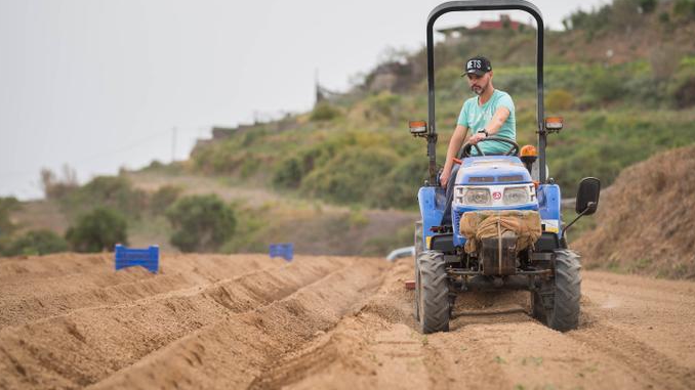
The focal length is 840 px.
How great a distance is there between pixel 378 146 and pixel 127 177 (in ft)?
71.1

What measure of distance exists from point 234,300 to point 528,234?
4548mm

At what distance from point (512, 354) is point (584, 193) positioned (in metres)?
2.70

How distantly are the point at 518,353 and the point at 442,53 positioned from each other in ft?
238

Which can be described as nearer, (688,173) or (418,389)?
(418,389)

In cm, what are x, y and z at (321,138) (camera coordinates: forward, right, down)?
(6128, -190, -410)

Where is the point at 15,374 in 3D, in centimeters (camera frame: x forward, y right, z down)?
(574, -224, 121)

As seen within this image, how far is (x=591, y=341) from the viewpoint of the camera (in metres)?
6.91

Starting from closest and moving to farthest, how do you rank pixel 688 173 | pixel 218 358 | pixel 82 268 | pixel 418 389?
pixel 418 389 → pixel 218 358 → pixel 82 268 → pixel 688 173

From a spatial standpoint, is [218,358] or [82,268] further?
[82,268]

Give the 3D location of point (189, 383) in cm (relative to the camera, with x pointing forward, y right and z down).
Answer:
(571, -107, 127)

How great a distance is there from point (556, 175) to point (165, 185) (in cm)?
3296

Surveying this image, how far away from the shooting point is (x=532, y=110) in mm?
46934

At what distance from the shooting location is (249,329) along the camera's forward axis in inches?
315

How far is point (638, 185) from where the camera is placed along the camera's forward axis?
66.1 ft

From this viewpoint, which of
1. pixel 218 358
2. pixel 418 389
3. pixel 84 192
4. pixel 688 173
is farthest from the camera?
pixel 84 192

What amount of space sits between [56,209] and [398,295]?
167 ft

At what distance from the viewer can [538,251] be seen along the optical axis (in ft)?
26.7

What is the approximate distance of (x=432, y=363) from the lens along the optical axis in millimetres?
6070

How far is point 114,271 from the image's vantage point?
46.1ft

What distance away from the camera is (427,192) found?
343 inches

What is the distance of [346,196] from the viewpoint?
4744 centimetres

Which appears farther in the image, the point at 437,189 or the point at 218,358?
the point at 437,189
